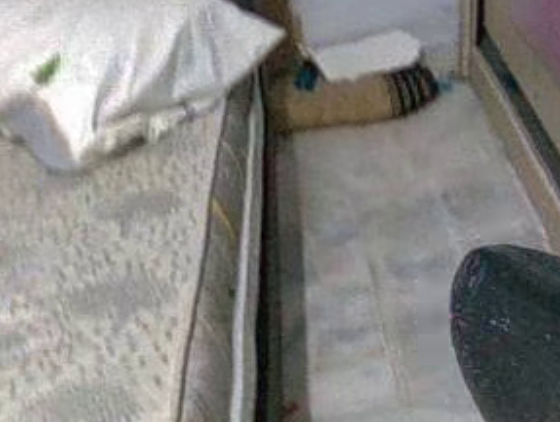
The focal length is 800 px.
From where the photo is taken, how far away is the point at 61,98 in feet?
3.134

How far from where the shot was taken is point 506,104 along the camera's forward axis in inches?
61.70

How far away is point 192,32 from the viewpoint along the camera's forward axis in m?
1.044

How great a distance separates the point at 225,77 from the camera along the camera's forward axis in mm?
1069

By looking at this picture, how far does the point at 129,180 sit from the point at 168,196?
6.7cm

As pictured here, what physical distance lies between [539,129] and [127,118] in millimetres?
767

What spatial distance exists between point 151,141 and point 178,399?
0.446 metres

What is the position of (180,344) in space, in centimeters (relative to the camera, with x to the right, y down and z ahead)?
(-8.8, 11.8, 69.3)

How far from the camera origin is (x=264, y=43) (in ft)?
3.623

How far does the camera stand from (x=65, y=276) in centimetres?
79.2

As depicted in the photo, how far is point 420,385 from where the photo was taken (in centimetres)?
116.4

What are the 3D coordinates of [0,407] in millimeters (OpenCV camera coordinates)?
(-236, 167, 648)

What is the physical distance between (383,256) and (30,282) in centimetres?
75.3

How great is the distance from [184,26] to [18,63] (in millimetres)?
223

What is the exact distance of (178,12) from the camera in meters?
1.047

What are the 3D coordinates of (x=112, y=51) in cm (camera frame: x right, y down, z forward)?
(-21.2, -20.2, 98.5)

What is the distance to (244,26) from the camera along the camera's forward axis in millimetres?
1092
